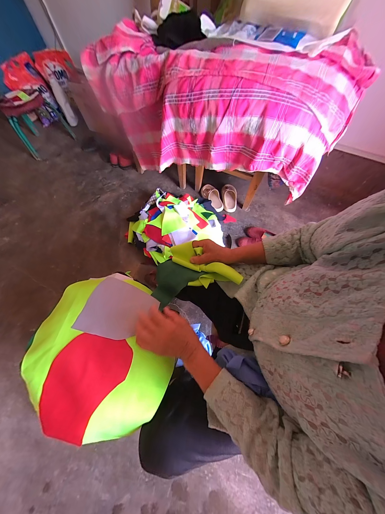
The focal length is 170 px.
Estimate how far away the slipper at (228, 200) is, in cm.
111.0
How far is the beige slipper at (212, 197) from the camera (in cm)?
110.6
